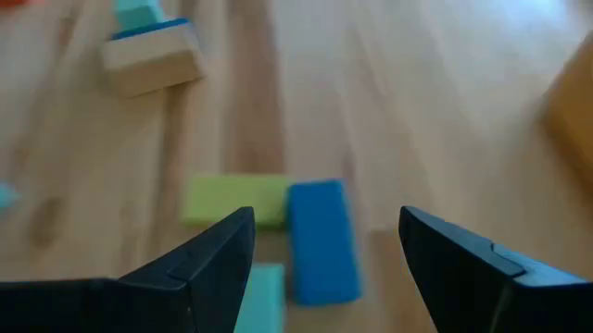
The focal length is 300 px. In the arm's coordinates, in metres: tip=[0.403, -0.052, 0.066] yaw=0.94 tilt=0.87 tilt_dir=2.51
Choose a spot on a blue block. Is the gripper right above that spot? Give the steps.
Blue block: pixel (326, 278)
Spot straight below the gripper: (325, 248)
Offset right in the picture ≈ 0.001 m
Offset up in the picture ≈ -0.014 m
Picture right, in the arm's axes = (cos(yaw), sin(yaw)) = (cos(0.94), sin(0.94)) = (0.590, 0.808)
Picture up, in the arm's axes = (-sin(yaw), cos(yaw)) = (-0.808, 0.590)
Move = offset right × picture right + offset up × picture up = 0.001 × (0.590, 0.808) + (-0.014) × (-0.808, 0.590) = (0.012, -0.007) m
New position = tip + move = (0.403, -0.052) + (0.012, -0.007) = (0.415, -0.059) m
Distance to move = √(0.012² + (-0.007)²) = 0.014 m
Lined up (within 0.02 m)? 0.014 < 0.02, so yes
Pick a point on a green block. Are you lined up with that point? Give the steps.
Green block: pixel (220, 193)
Spot straight below the gripper: (325, 248)
Offset right in the picture ≈ -0.059 m
Offset up in the picture ≈ 0.035 m
Picture right, in the arm's axes = (cos(yaw), sin(yaw)) = (cos(0.94), sin(0.94)) = (0.590, 0.808)
Picture up, in the arm's axes = (-sin(yaw), cos(yaw)) = (-0.808, 0.590)
Move = offset right × picture right + offset up × picture up = -0.059 × (0.590, 0.808) + 0.035 × (-0.808, 0.590) = (-0.063, -0.027) m
New position = tip + move = (0.403, -0.052) + (-0.063, -0.027) = (0.340, -0.079) m
Distance to move = √((-0.063)² + (-0.027)²) = 0.069 m
Lined up (within 0.02 m)? 0.069 ≥ 0.02, so no
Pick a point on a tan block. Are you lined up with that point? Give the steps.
Tan block: pixel (151, 59)
Spot straight below the gripper: (325, 248)
Offset right in the picture ≈ -0.116 m
Offset up in the picture ≈ 0.128 m
Picture right, in the arm's axes = (cos(yaw), sin(yaw)) = (cos(0.94), sin(0.94)) = (0.590, 0.808)
Picture up, in the arm's axes = (-sin(yaw), cos(yaw)) = (-0.808, 0.590)
Move = offset right × picture right + offset up × picture up = -0.116 × (0.590, 0.808) + 0.128 × (-0.808, 0.590) = (-0.172, -0.018) m
New position = tip + move = (0.403, -0.052) + (-0.172, -0.018) = (0.231, -0.070) m
Distance to move = √((-0.172)² + (-0.018)²) = 0.173 m
Lined up (within 0.02 m)? 0.173 ≥ 0.02, so no
